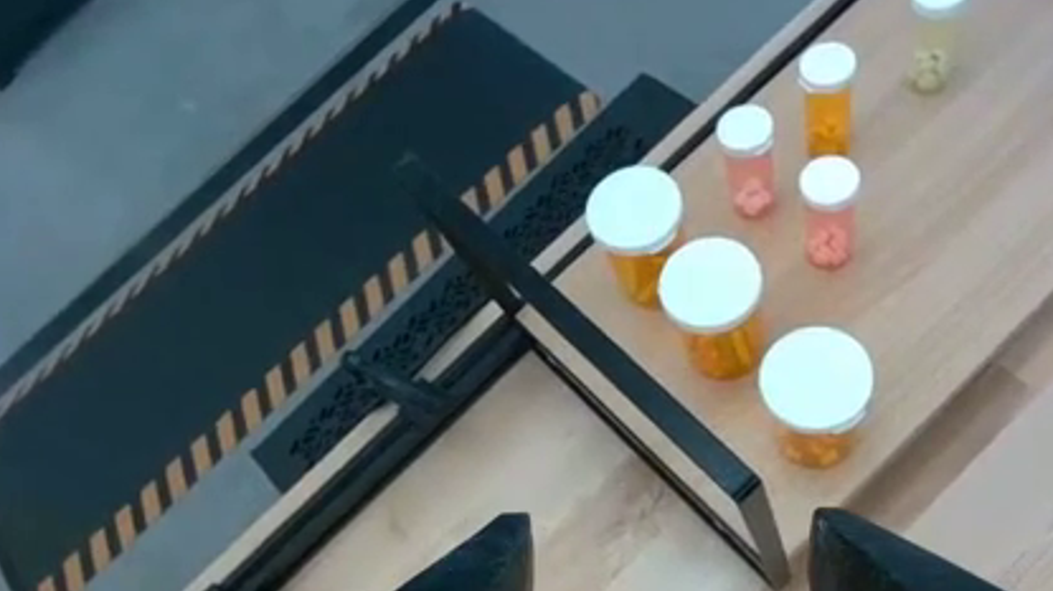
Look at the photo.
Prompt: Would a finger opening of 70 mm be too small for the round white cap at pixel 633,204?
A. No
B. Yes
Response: A.

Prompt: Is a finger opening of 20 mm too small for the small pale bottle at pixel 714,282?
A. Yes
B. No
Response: A.

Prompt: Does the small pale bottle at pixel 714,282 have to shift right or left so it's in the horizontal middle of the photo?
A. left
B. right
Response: A.

